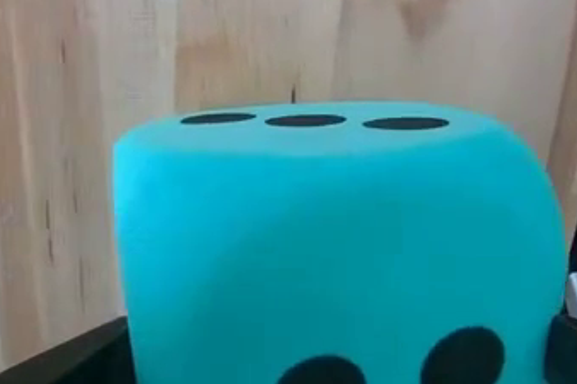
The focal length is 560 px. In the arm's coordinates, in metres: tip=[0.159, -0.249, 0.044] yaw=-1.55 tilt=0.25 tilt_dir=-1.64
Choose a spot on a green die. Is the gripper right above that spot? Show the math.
Green die: pixel (326, 268)
Where the gripper would land: (348, 334)
Offset right in the image ≈ -0.010 m
Offset up in the image ≈ 0.022 m
Image right, in the arm's axes = (cos(yaw), sin(yaw)) = (cos(-1.55), sin(-1.55)) = (0.021, -1.000)
Image up, in the arm's axes = (-sin(yaw), cos(yaw)) = (1.000, 0.021)
Move = offset right * image right + offset up * image up = -0.010 * (0.021, -1.000) + 0.022 * (1.000, 0.021) = (0.022, 0.010) m
New position = tip + move = (0.159, -0.249) + (0.022, 0.010) = (0.181, -0.239) m
Length of the move = sqrt(0.022^2 + 0.010^2) = 0.024 m
Lined up (within 0.02 m)? 0.024 >= 0.02, so no
